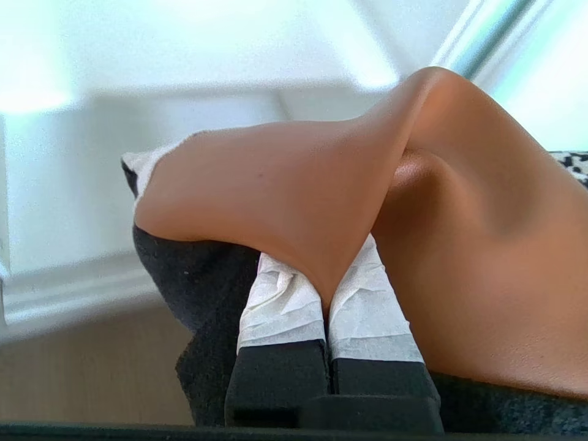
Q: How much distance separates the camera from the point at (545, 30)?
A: approximately 546 mm
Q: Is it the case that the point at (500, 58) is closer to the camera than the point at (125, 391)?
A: yep
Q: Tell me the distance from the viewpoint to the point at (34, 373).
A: approximately 752 mm
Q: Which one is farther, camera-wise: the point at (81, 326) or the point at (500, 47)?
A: the point at (81, 326)
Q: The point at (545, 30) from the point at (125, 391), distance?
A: approximately 923 mm
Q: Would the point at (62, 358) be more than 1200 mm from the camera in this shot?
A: nope
